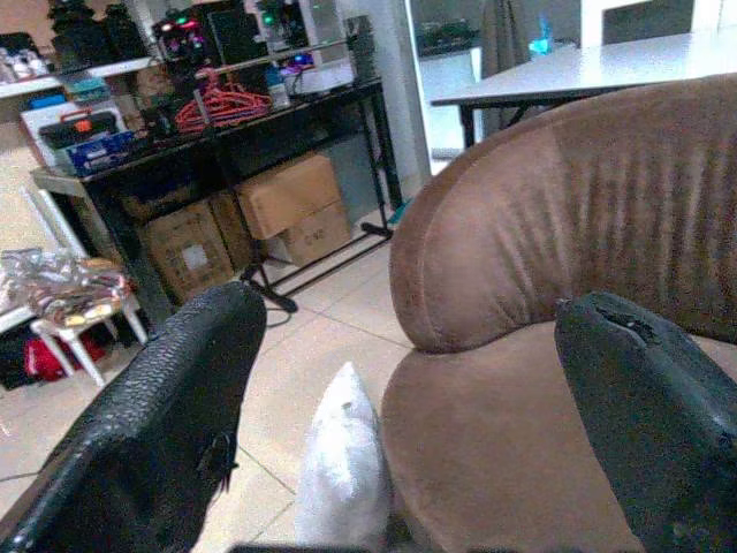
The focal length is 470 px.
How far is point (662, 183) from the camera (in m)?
0.723
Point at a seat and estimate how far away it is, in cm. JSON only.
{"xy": [607, 192], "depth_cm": 76.6}
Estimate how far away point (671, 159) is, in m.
0.717
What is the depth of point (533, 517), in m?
0.531
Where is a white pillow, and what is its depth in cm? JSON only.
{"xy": [343, 494], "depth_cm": 66.4}
